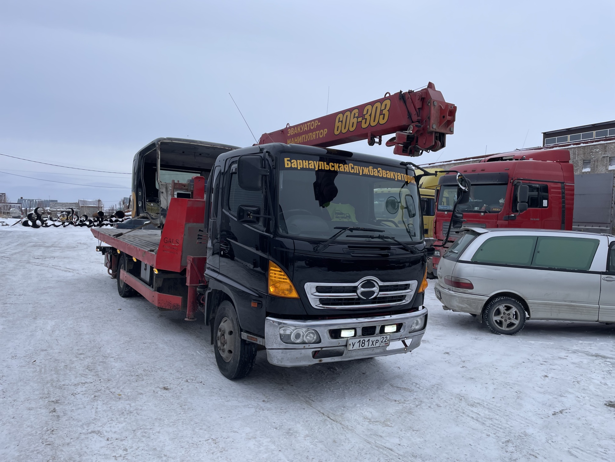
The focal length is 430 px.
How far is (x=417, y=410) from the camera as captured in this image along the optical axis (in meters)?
3.99

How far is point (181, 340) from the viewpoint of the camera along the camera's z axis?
596 centimetres

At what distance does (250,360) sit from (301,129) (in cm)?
414

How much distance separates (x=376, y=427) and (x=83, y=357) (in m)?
3.49

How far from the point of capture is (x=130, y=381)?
14.5ft

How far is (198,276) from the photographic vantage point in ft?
18.2

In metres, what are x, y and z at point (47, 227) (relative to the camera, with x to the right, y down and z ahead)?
(-17.55, -0.23, 29.23)

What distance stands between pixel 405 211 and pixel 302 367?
7.14ft

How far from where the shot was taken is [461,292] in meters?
6.62

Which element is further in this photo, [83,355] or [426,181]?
[426,181]

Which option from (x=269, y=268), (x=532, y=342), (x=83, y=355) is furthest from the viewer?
(x=532, y=342)

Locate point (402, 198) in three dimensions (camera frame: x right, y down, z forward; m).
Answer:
(1.04, -0.35, 4.73)

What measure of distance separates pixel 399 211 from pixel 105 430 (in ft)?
11.1

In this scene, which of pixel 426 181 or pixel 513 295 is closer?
pixel 513 295

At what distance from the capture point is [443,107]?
17.9ft

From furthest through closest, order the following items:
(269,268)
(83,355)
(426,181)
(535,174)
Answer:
(426,181) > (535,174) > (83,355) > (269,268)

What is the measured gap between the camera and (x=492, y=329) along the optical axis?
257 inches

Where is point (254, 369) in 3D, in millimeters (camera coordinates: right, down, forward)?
(-603, 1576, 4918)

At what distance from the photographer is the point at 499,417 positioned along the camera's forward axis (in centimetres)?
388

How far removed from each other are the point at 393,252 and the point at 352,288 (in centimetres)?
58

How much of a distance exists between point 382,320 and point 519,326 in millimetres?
3378

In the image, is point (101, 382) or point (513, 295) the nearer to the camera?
point (101, 382)

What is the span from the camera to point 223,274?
185 inches
